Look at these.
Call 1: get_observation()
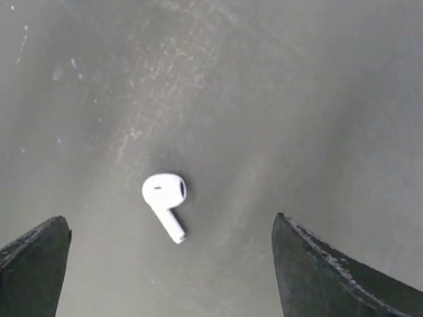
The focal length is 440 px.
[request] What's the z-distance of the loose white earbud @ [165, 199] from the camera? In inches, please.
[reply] The camera is 7.4 inches from the loose white earbud @ [165, 199].
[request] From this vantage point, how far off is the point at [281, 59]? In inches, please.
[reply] Maybe 6.8 inches.
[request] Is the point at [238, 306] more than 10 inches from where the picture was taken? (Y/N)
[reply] N
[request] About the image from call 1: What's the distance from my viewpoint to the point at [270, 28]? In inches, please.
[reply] I'd say 6.8 inches.
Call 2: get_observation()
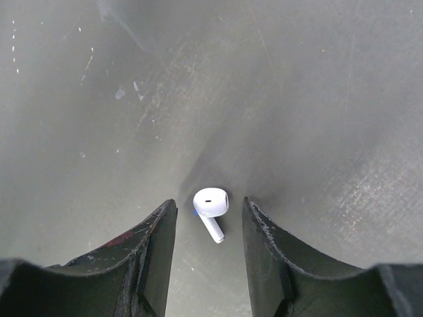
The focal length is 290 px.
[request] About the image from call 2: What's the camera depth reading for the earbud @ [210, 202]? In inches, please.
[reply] Somewhere near 5.7 inches.
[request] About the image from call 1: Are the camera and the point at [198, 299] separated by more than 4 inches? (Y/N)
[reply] Y
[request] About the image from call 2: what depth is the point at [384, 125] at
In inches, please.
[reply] Roughly 5.0 inches.
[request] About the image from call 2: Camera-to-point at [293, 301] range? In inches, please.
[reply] Approximately 2.1 inches.
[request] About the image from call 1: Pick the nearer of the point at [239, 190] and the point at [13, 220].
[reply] The point at [239, 190] is the nearer one.
